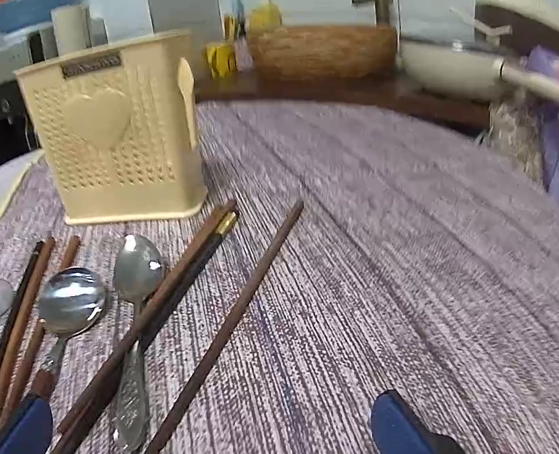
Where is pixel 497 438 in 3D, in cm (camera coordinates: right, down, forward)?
(10.4, 8.9, 14.2)

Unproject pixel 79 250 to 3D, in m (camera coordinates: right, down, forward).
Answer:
(-0.162, 0.016, 0.294)

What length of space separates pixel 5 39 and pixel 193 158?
36.22 inches

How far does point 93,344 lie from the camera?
20.1 centimetres

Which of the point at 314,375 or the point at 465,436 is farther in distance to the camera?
the point at 314,375

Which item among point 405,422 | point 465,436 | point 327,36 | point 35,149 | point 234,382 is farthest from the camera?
point 35,149

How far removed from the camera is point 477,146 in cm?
49.1

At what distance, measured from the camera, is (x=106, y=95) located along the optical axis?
0.900 feet

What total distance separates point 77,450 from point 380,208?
0.286 metres

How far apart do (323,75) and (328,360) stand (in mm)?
785

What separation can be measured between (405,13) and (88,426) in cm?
127.6

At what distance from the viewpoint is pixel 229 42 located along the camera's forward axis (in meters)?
1.137

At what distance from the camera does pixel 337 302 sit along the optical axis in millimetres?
229

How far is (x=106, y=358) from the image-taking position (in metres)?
0.192

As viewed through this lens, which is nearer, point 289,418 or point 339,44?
point 289,418

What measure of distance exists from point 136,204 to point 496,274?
0.956ft

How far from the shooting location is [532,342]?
0.192m

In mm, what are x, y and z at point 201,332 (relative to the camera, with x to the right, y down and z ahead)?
(-43, 58, 211)

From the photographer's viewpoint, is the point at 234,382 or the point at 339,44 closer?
the point at 234,382

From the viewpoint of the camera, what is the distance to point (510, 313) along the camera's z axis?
8.42 inches

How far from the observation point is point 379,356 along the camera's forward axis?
0.191m

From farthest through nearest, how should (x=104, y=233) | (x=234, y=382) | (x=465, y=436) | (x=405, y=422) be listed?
(x=104, y=233), (x=234, y=382), (x=465, y=436), (x=405, y=422)

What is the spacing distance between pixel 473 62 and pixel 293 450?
2.552 ft
